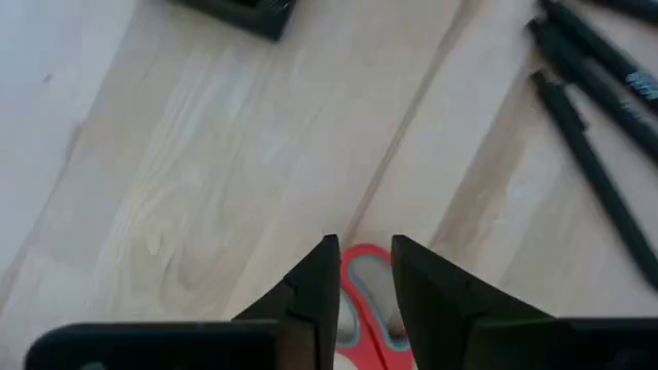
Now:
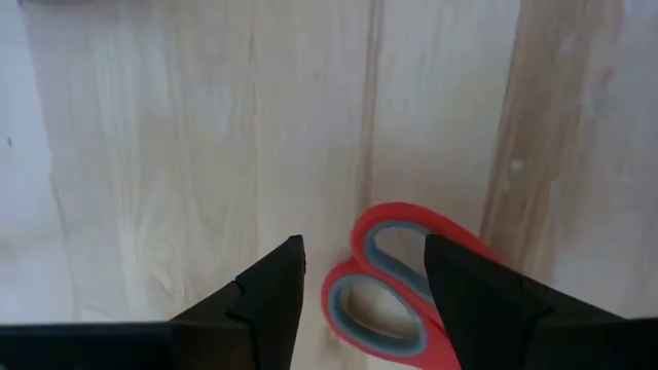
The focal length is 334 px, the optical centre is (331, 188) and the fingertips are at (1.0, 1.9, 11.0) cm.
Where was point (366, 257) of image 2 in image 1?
[348, 277]
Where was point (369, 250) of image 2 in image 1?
[350, 273]
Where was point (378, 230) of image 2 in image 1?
[357, 260]
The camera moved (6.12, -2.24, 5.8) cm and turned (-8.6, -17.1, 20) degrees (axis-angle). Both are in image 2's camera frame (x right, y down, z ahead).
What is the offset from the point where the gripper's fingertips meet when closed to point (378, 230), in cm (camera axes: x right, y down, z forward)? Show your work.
Same point in image 1: (357, 260)
Lens distortion: small
Without the rotation = (357, 260) rotated by (8.6, 17.1, -20) degrees = (476, 181)
Shift in x = 476 - 378 = 98 px
Pixels from centre = 476 - 331 = 145 px
Depth = (focal length * move right - pixels from centre * move ahead) / shift = (334 * 6.12 - 145 * 5.8) / 98 = (2044.08 - 841) / 98 = 1203.08 / 98 = 12.3 cm
Right of the camera = (x - centre x) * depth / focal length = (378 - 331) * 12.3 / 334 = 1.7 cm
Down from the camera = (y - centre y) * depth / focal length = (230 - 188) * 12.3 / 334 = 1.5 cm
Offset = (right, down, depth) - fingertips = (1.7, 1.5, 12.3) - (1.0, 1.9, 11.0) = (0.7, -0.4, 1.3) cm
Between the fingers? maybe
